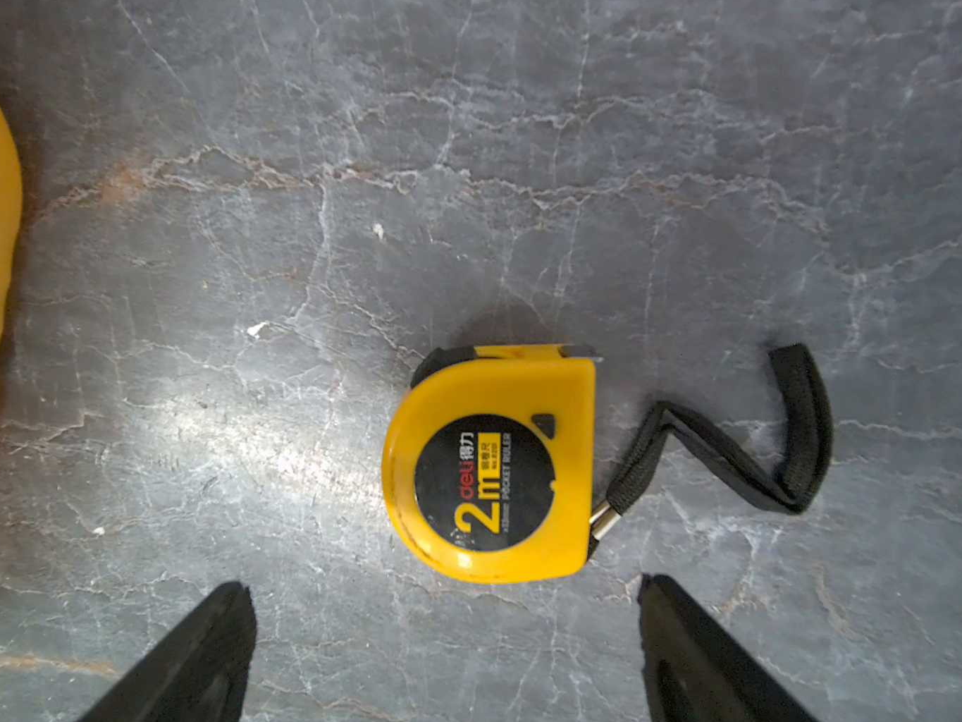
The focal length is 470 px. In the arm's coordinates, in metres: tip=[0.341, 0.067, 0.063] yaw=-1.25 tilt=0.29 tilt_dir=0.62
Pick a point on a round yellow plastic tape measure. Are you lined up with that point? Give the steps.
Round yellow plastic tape measure: pixel (485, 470)
Where the gripper would land: (454, 538)
Gap right in the picture ≈ 0.007 m
Gap up in the picture ≈ 0.018 m
Picture right, in the arm's axes = (cos(yaw), sin(yaw)) = (cos(-1.25), sin(-1.25)) = (0.315, -0.949)
Picture up, in the arm's axes = (-sin(yaw), cos(yaw)) = (0.949, 0.315)
Move = gap right × picture right + gap up × picture up = 0.007 × (0.315, -0.949) + 0.018 × (0.949, 0.315) = (0.019, -0.001) m
Goal = tip + move = (0.341, 0.067) + (0.019, -0.001) = (0.360, 0.066) m
Length of the move = √(0.019² + (-0.001)²) = 0.019 m
Lined up (within 0.02 m)? 0.019 < 0.02, so yes
